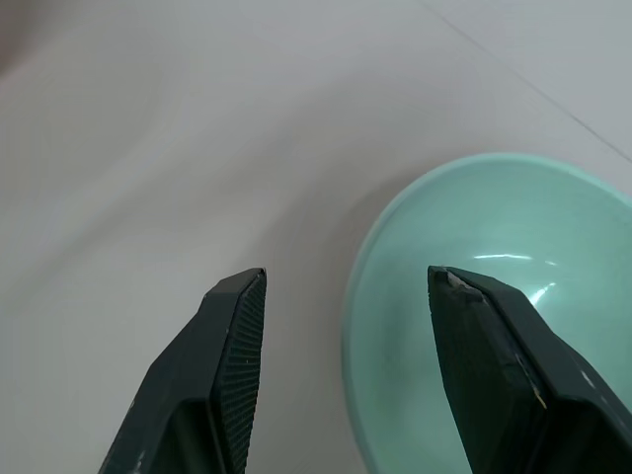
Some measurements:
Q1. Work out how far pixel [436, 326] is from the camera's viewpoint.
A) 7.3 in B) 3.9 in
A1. B

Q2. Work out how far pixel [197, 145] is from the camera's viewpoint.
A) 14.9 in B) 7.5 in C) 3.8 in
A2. B

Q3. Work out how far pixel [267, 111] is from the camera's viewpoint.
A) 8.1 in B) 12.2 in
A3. A

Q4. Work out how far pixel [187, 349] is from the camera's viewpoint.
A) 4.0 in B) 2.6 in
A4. B

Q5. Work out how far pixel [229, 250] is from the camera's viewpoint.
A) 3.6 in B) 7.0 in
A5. B

